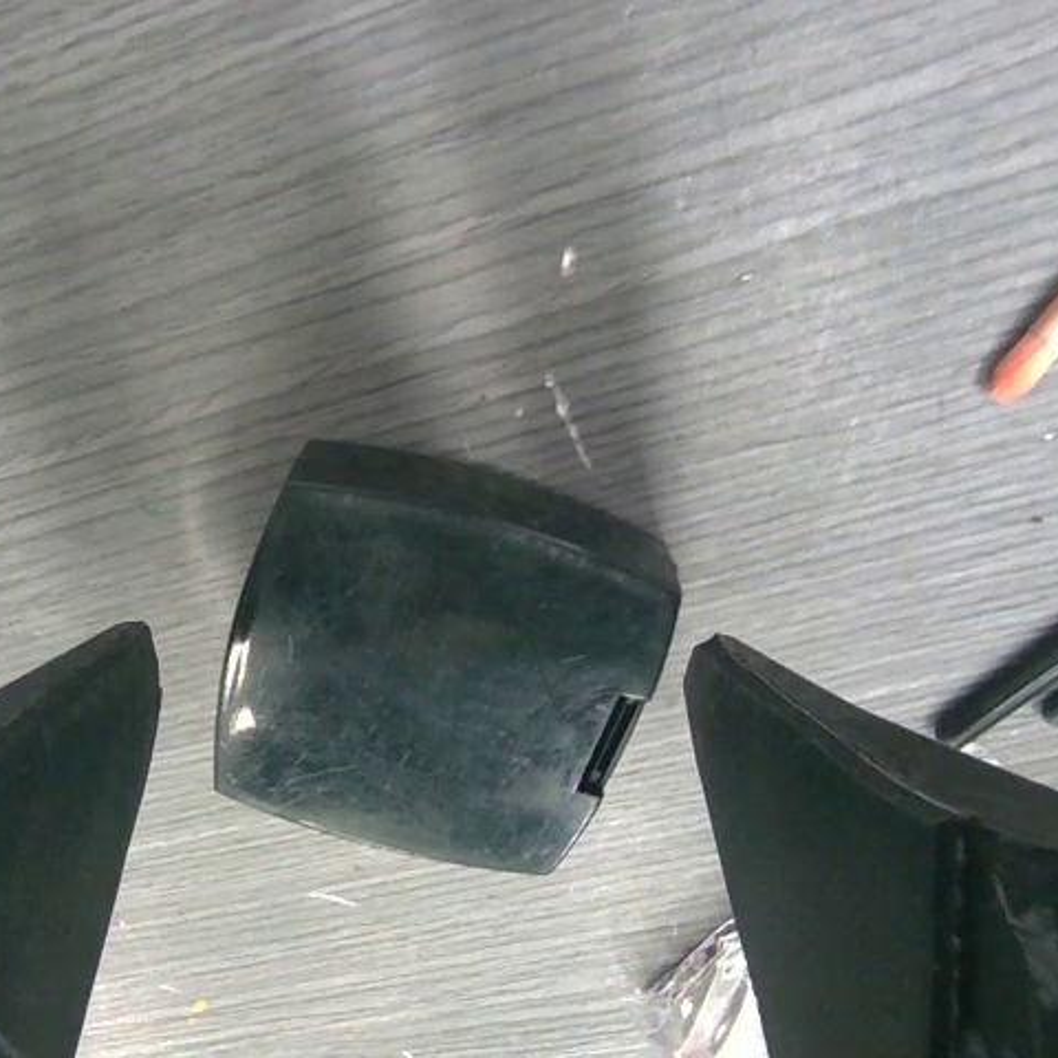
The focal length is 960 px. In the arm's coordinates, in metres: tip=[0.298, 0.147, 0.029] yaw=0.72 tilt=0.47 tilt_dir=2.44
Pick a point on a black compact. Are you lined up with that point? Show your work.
Black compact: pixel (459, 605)
Going straight down, the gripper lands at: (418, 656)
Error right in the image ≈ 0.007 m
Error up in the image ≈ 0.013 m
Image right, in the arm's axes = (cos(yaw), sin(yaw)) = (cos(0.72), sin(0.72)) = (0.752, 0.659)
Image up, in the arm's axes = (-sin(yaw), cos(yaw)) = (-0.659, 0.752)
Move = error right · image right + error up · image up = 0.007 · (0.752, 0.659) + 0.013 · (-0.659, 0.752) = (-0.003, 0.014) m
New position = tip + move = (0.298, 0.147) + (-0.003, 0.014) = (0.295, 0.161) m
Length of the move = √((-0.003)² + 0.014²) = 0.014 m
Lined up (within 0.02 m)? 0.014 < 0.02, so yes
